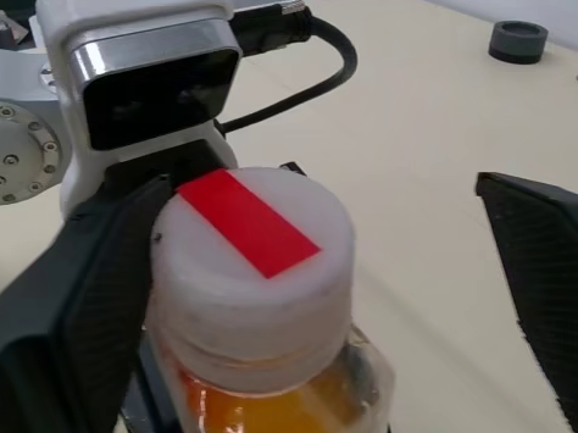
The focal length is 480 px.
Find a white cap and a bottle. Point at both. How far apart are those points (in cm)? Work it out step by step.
White cap: pixel (250, 332), depth ≈ 8.4 cm
Bottle: pixel (264, 355), depth ≈ 8.6 cm
Difference across the image ≈ 0.6 cm
Depth difference = 8.6 - 8.4 = 0.2 cm
Straight-line distance = √(difference across the image² + depth difference²) = √(0.6² + 0.2²) = 0.6 cm
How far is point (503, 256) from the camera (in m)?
0.094
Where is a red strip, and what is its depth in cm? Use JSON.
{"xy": [253, 227], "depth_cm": 9.5}
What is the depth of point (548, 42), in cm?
65.9
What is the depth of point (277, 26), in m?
0.150
